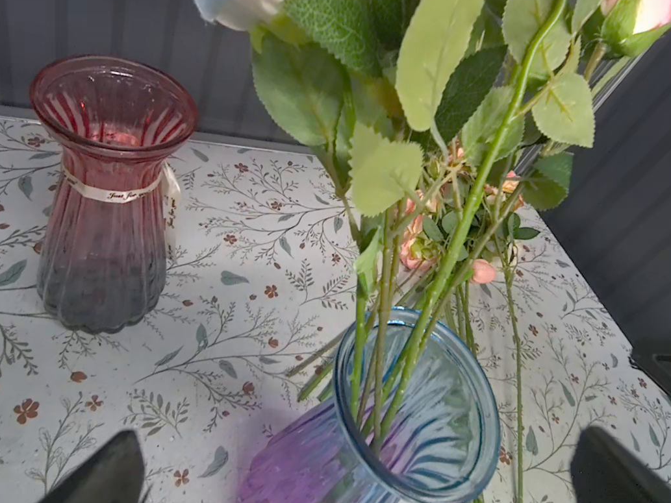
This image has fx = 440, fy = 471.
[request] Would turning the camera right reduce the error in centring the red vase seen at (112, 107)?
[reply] No.
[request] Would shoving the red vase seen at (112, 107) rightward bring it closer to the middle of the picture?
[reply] Yes.
